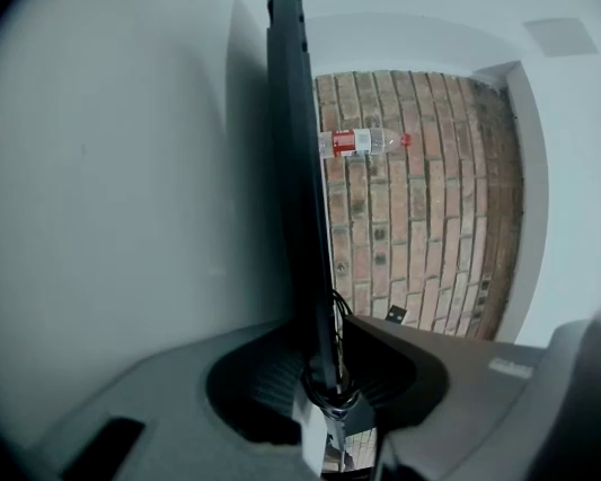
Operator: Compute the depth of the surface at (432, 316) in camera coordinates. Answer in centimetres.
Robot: The camera is separated from the surface at (432, 316) by 48 cm.
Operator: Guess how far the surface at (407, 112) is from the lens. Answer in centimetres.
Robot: The range from the camera to the surface at (407, 112) is 37 cm.
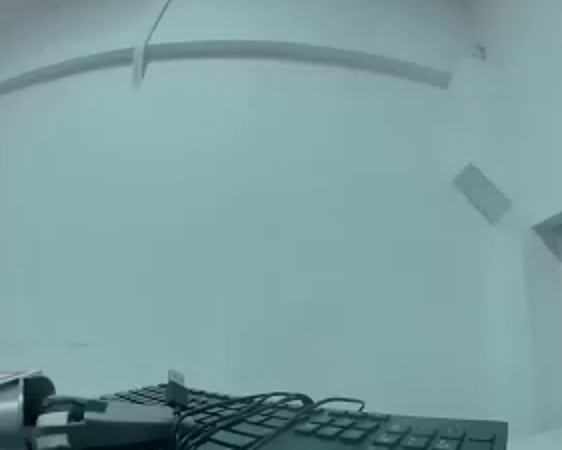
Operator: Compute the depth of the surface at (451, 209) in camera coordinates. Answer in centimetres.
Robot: The camera is separated from the surface at (451, 209) by 104 cm.
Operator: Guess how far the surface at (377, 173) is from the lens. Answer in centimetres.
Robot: The range from the camera to the surface at (377, 173) is 112 cm.
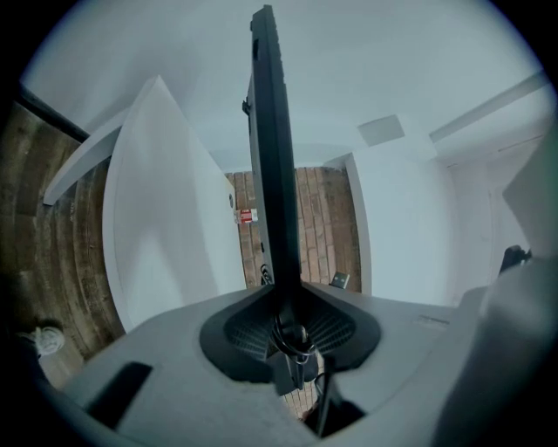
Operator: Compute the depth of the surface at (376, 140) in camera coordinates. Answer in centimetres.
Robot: The camera is separated from the surface at (376, 140) by 57 cm.
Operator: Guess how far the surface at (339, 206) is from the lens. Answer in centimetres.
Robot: The range from the camera to the surface at (339, 206) is 78 cm.
